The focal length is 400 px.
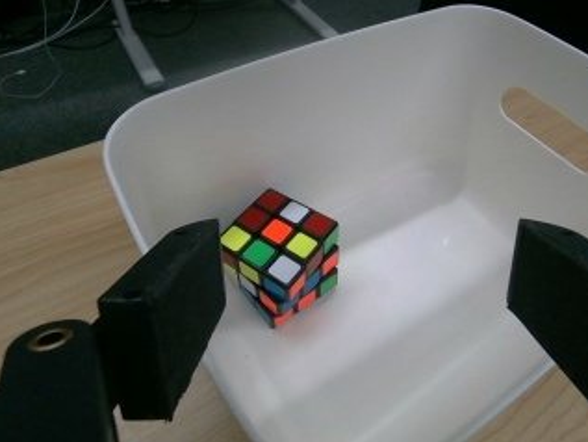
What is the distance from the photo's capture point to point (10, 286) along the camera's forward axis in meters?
0.296

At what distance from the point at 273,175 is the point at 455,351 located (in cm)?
17.1

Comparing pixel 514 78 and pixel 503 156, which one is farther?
pixel 503 156

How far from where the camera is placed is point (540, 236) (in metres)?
0.082

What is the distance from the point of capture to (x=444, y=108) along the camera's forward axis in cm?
30.7

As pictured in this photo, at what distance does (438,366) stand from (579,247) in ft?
0.678

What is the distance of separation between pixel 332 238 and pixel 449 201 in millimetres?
142

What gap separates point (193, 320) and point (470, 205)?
0.308 metres

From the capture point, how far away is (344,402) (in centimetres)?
24.6

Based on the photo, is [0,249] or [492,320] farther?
[0,249]

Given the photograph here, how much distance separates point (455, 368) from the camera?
0.846ft

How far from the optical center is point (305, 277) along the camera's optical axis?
0.797 ft

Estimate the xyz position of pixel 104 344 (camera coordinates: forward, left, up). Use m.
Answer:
(0.069, 0.031, -0.020)

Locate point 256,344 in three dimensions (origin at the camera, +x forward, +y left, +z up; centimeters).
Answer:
(26.7, 2.4, -8.1)

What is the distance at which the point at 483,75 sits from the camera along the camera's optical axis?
28.2cm

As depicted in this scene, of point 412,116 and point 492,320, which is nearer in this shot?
point 492,320

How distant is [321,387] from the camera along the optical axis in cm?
25.2

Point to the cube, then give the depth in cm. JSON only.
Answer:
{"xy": [281, 255], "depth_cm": 24.1}
